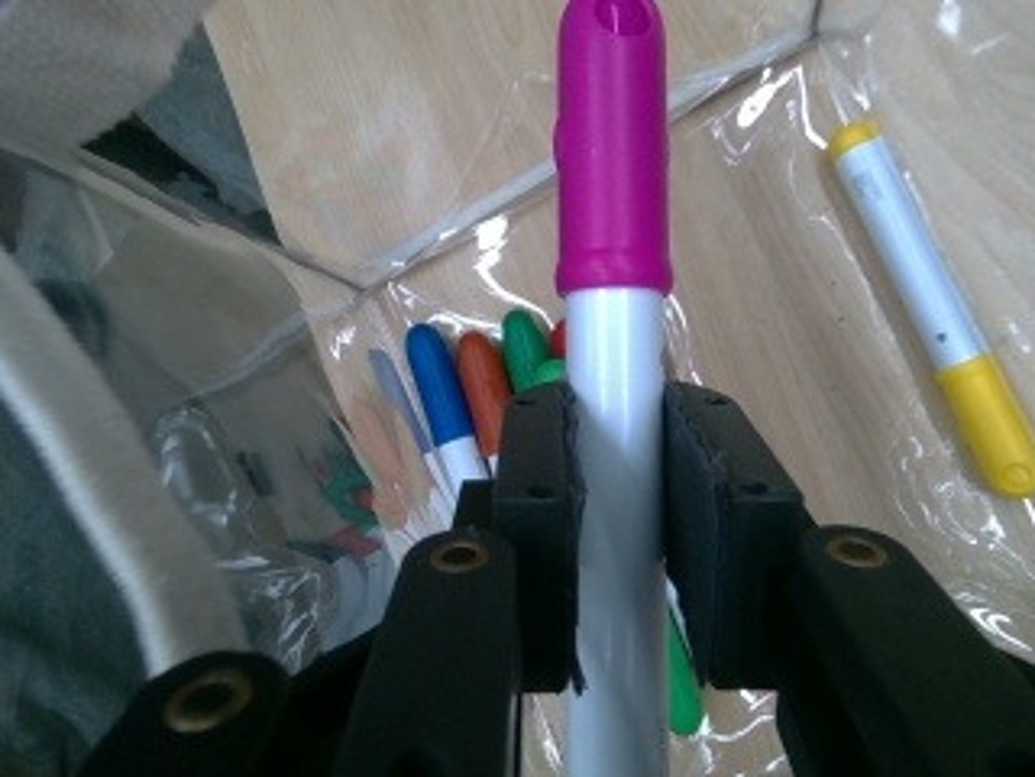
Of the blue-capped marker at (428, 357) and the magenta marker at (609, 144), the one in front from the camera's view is the magenta marker.
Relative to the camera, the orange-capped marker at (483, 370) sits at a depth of 25.5 cm.
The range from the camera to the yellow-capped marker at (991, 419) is 22.0 cm.
